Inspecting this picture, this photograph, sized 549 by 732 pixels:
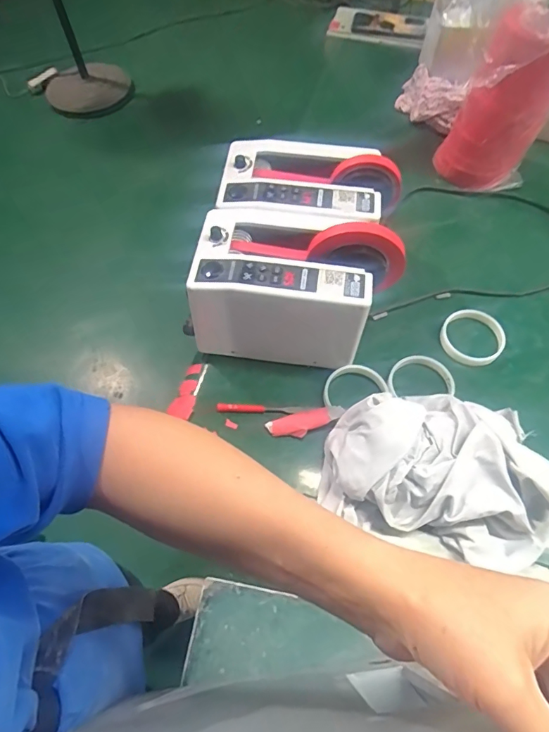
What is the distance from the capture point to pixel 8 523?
23.4 centimetres

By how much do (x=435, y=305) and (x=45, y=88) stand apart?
2.213 m

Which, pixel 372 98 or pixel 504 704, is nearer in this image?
pixel 504 704

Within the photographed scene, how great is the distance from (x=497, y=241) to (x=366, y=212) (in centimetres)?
30.3

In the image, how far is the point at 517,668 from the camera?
6.44 inches

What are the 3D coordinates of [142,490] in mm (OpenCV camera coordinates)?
(-71, 67, 245)

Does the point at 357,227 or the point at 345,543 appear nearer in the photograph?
the point at 345,543

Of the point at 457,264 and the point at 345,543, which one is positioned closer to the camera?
the point at 345,543

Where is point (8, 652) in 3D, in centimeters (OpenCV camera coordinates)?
(-14.1, 15.1, 24.0)

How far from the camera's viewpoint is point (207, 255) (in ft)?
1.782

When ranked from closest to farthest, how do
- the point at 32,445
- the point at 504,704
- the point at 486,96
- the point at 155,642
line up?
the point at 504,704, the point at 32,445, the point at 486,96, the point at 155,642

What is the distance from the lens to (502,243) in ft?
2.431

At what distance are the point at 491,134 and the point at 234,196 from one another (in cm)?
43.2

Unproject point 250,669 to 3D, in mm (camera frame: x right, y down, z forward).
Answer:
(-24, 310, 465)

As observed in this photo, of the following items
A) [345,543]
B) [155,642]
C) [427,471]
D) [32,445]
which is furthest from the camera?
[155,642]

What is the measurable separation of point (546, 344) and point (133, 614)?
61.7 centimetres

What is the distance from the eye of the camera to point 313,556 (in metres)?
0.207

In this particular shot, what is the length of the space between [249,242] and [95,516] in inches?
31.95

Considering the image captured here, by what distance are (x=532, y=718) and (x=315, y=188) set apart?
1.816 ft

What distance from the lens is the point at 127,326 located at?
67.03 inches

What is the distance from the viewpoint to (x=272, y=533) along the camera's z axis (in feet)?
0.720

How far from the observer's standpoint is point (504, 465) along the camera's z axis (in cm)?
49.0

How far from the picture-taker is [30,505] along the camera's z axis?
240 millimetres
